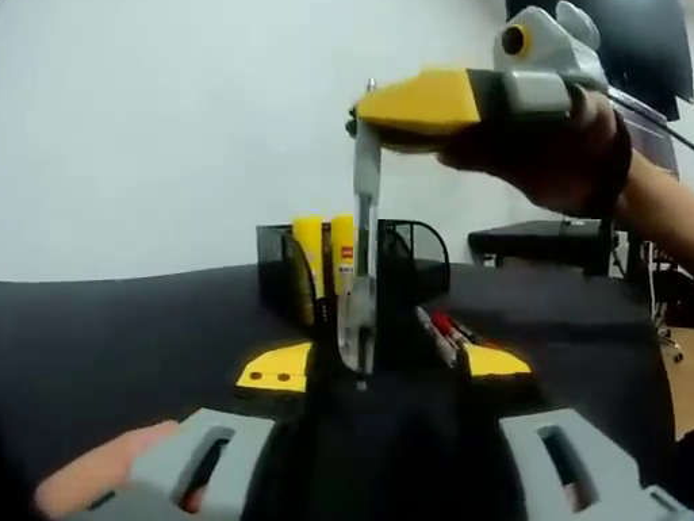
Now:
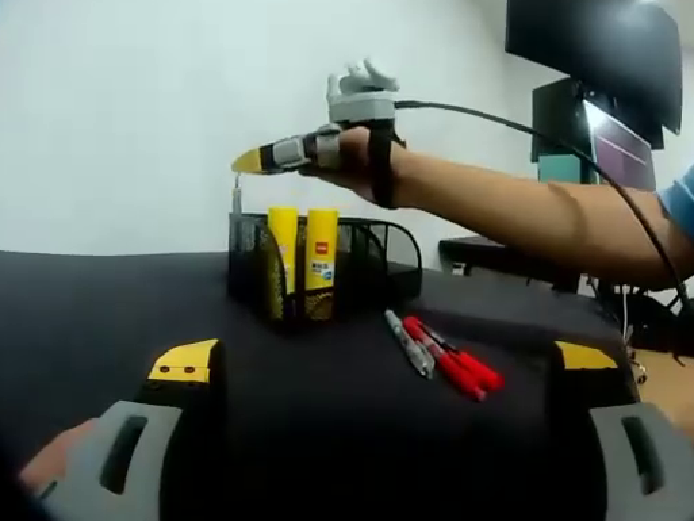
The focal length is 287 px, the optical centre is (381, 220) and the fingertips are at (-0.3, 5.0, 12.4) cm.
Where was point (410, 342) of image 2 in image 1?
[439, 337]
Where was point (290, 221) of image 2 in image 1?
[314, 229]
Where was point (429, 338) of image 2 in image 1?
[457, 332]
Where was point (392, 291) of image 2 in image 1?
[421, 288]
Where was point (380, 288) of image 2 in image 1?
[408, 286]
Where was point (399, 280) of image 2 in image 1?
[426, 277]
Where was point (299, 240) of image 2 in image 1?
[325, 246]
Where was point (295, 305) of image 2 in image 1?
[325, 309]
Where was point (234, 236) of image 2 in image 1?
[262, 247]
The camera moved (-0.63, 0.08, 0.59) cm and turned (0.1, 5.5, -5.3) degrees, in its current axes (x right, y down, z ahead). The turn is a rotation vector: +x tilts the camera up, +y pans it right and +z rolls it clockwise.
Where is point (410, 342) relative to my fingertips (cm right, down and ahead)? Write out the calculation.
Match in image 1: (439, 337)
Lens distortion: too large to triangulate
Depth by eye ≈ 22.4 cm
Right of the camera ≈ 2.4 cm
Down from the camera ≈ 10.2 cm
Offset = (right, down, depth) - fingertips = (2.4, 10.2, 22.4) - (-0.3, 5.0, 12.4) = (2.7, 5.2, 10.0) cm
Would closing now pinch that exact spot? no
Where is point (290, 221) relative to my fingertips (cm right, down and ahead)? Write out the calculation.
Match in image 1: (314, 229)
Lens distortion: small
Without the rotation = (314, 229) rotated by (-0.1, -5.5, 5.3) degrees = (284, 222)
Shift in x = 284 - 290 = -6 px, too small to triangulate
Depth by eye ≈ 26.1 cm
Right of the camera ≈ -8.6 cm
Down from the camera ≈ 0.1 cm
Offset = (right, down, depth) - fingertips = (-8.6, 0.1, 26.1) - (-0.3, 5.0, 12.4) = (-8.3, -4.9, 13.7) cm
Would closing now pinch that exact spot? no
